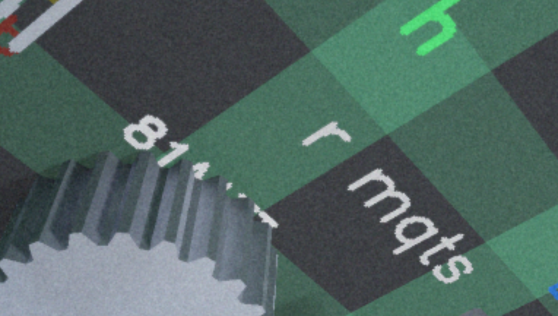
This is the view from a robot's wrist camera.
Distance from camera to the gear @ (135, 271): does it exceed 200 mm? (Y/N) N.
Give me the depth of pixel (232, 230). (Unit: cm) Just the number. 13.7
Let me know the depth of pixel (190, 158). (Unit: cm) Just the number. 13.8
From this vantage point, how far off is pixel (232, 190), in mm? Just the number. 142
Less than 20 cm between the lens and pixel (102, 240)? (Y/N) Y.
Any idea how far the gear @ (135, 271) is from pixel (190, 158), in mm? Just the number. 22
